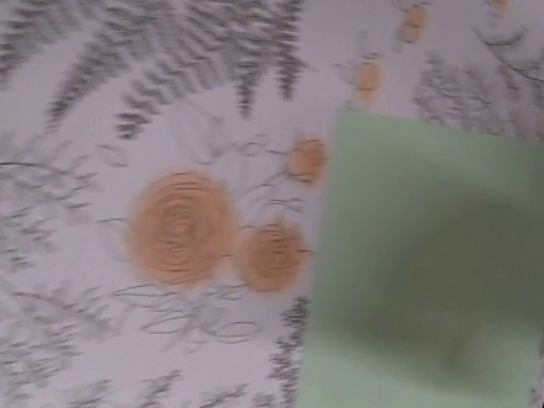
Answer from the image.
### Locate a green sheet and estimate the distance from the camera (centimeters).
<430, 270>, 27.9cm

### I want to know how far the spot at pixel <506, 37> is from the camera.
~28.1cm

